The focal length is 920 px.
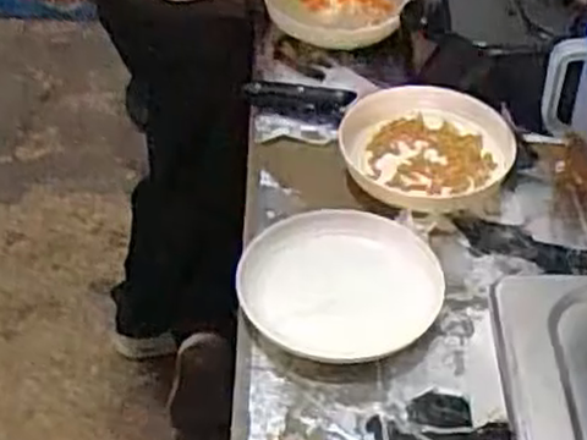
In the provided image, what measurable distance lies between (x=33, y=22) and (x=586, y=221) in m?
1.67

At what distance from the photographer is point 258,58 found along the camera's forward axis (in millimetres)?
1127

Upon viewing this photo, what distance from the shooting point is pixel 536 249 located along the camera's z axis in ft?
3.02

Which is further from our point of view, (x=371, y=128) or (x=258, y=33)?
(x=258, y=33)

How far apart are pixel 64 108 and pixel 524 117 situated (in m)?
1.45

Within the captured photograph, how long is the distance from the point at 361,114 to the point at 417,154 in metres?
0.09

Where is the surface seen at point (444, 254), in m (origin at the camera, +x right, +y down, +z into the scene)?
(0.152, 0.035, 0.911)

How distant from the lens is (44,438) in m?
1.63

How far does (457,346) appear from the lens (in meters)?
0.82

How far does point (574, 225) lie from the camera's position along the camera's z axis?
93.2 cm

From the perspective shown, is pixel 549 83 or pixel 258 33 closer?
pixel 549 83

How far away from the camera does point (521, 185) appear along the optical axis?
984mm

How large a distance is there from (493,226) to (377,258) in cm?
14.5

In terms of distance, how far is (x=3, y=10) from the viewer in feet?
7.46

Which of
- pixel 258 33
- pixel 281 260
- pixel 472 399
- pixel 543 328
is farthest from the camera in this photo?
pixel 258 33

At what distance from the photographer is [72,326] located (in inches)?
69.09

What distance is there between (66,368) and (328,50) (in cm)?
86.1

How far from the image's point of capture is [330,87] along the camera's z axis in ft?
3.61

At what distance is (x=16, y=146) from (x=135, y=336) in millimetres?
562

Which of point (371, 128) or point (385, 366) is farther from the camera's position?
point (371, 128)

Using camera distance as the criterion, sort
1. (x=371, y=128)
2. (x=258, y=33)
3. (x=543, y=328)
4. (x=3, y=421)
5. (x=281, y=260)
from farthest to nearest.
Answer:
1. (x=3, y=421)
2. (x=258, y=33)
3. (x=371, y=128)
4. (x=281, y=260)
5. (x=543, y=328)

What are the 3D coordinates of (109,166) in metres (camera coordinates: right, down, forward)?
(-0.399, -0.115, 2.102)

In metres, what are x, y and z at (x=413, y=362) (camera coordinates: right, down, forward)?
(0.108, 0.128, 0.816)
